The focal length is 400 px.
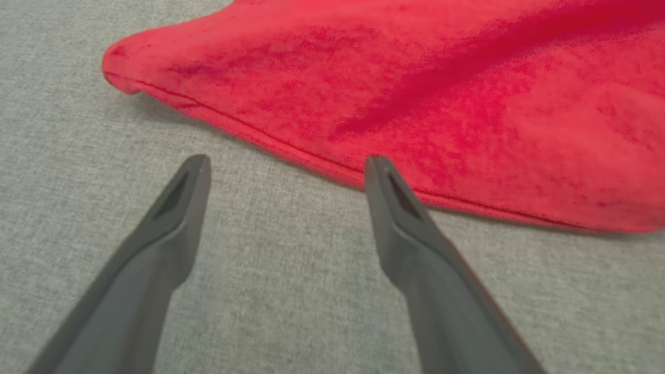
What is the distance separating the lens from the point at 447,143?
138 mm

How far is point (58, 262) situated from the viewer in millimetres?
118

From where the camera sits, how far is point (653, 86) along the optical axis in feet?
0.50

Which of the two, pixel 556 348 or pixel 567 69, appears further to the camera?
pixel 567 69

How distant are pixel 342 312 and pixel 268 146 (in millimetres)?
59

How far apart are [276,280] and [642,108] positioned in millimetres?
135

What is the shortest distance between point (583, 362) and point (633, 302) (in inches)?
1.00

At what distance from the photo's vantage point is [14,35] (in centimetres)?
16.7

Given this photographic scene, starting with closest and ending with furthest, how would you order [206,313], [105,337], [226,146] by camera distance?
[105,337] < [206,313] < [226,146]

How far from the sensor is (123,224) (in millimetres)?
125

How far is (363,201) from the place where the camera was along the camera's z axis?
13.6cm

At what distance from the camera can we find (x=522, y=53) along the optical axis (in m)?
0.15

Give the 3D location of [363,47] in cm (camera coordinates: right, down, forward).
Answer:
(1.1, -4.7, 13.2)

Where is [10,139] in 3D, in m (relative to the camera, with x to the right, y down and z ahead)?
(-0.127, -0.018, 0.137)

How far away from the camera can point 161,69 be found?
130mm

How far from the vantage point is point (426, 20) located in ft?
0.44

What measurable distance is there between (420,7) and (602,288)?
103mm

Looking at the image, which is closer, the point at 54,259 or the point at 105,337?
the point at 105,337

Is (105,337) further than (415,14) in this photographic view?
No

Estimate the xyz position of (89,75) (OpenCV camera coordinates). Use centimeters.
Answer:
(-10.6, -4.8, 15.5)

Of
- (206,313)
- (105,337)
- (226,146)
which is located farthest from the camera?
(226,146)

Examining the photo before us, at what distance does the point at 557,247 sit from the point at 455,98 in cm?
5.7

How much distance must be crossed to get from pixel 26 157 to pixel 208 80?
7.7 cm
